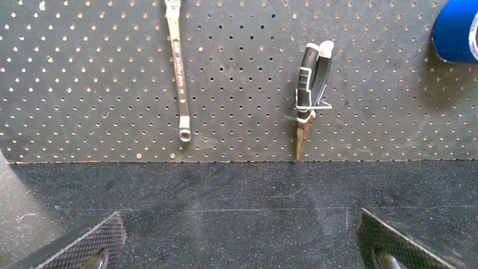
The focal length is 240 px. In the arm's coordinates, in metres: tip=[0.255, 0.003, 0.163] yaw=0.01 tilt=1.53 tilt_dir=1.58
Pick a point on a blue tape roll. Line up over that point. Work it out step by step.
Blue tape roll: pixel (455, 26)
Spot straight below the gripper: below the image
Error right in the image ~ 0.239 m
Error up in the image ~ 0.250 m
Image right, in the arm's axes = (cos(yaw), sin(yaw)) = (cos(0.01), sin(0.01)) = (1.000, 0.010)
Image up, in the arm's axes = (-sin(yaw), cos(yaw)) = (-0.010, 1.000)
Move = error right * image right + error up * image up = 0.239 * (1.000, 0.010) + 0.250 * (-0.010, 1.000) = (0.236, 0.252) m
Goal = tip + move = (0.255, 0.003) + (0.236, 0.252) = (0.491, 0.255) m
Distance to move = sqrt(0.236**2 + 0.252**2) = 0.345 m
Already lined up (within 0.02 m)? 0.345 >= 0.02, so no
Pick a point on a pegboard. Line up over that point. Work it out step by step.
Pegboard: pixel (88, 107)
Spot straight below the gripper: below the image
Error right in the image ~ -0.219 m
Error up in the image ~ 0.236 m
Image right, in the arm's axes = (cos(yaw), sin(yaw)) = (cos(0.01), sin(0.01)) = (1.000, 0.010)
Image up, in the arm's axes = (-sin(yaw), cos(yaw)) = (-0.010, 1.000)
Move = error right * image right + error up * image up = -0.219 * (1.000, 0.010) + 0.236 * (-0.010, 1.000) = (-0.221, 0.234) m
Goal = tip + move = (0.255, 0.003) + (-0.221, 0.234) = (0.034, 0.237) m
Distance to move = sqrt((-0.221)**2 + 0.234**2) = 0.322 m
Already lined up (within 0.02 m)? 0.322 >= 0.02, so no
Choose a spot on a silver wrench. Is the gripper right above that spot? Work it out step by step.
Silver wrench: pixel (184, 131)
Spot straight below the gripper: below the image
Error right in the image ~ -0.081 m
Error up in the image ~ 0.228 m
Image right, in the arm's axes = (cos(yaw), sin(yaw)) = (cos(0.01), sin(0.01)) = (1.000, 0.010)
Image up, in the arm's axes = (-sin(yaw), cos(yaw)) = (-0.010, 1.000)
Move = error right * image right + error up * image up = -0.081 * (1.000, 0.010) + 0.228 * (-0.010, 1.000) = (-0.083, 0.227) m
Goal = tip + move = (0.255, 0.003) + (-0.083, 0.227) = (0.172, 0.230) m
Distance to move = sqrt((-0.083)**2 + 0.227**2) = 0.242 m
Lined up (within 0.02 m)? 0.242 >= 0.02, so no
